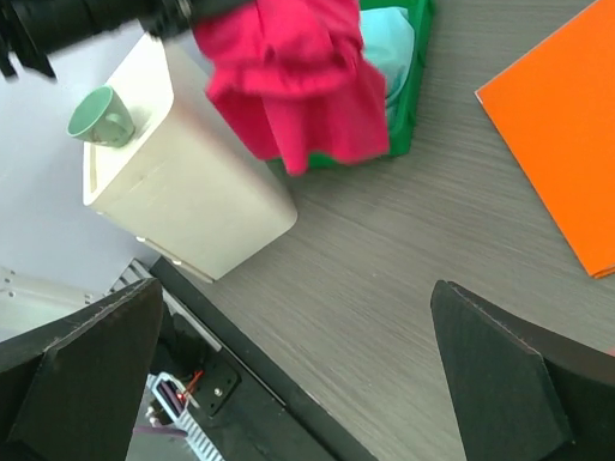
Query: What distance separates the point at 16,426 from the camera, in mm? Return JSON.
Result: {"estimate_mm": 73}
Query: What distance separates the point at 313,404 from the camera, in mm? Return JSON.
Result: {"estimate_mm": 586}
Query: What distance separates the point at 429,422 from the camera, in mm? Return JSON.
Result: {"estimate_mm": 501}
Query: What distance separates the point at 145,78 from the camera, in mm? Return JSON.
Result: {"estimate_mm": 663}
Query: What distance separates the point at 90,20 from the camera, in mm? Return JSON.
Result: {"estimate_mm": 367}
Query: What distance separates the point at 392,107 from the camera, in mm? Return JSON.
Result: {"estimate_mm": 693}
